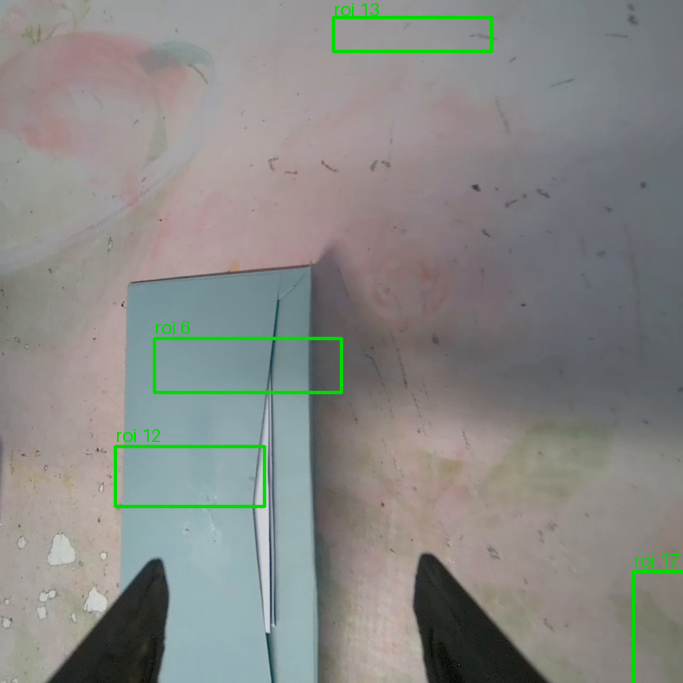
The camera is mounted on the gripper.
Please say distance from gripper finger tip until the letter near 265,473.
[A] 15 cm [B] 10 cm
[B] 10 cm
